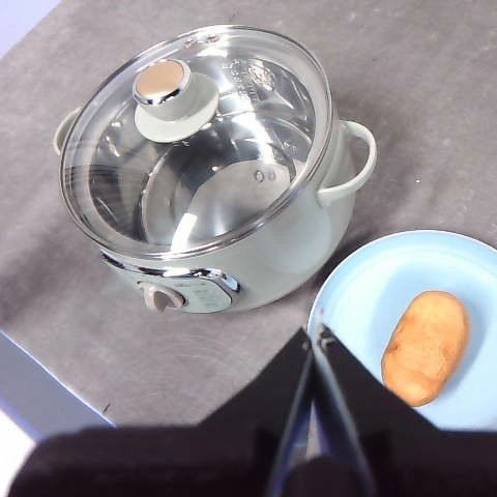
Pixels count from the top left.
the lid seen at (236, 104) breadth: 23.2 centimeters
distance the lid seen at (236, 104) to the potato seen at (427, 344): 29.6 centimeters
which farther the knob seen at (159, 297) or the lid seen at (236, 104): the lid
